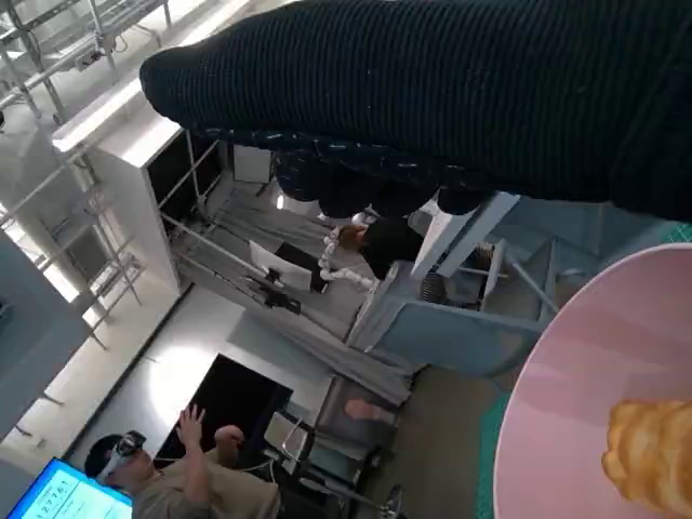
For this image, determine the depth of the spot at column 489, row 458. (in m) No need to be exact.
Its depth is about 0.52 meters.
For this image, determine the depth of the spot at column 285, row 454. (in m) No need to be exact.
Its depth is about 2.85 meters.
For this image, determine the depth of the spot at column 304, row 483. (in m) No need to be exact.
Its depth is about 2.44 meters.
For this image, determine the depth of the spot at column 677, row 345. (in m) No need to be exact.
Its depth is about 0.27 meters.
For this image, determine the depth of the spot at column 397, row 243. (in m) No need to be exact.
Its depth is about 2.64 meters.
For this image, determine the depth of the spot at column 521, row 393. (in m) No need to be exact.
Its depth is about 0.32 meters.
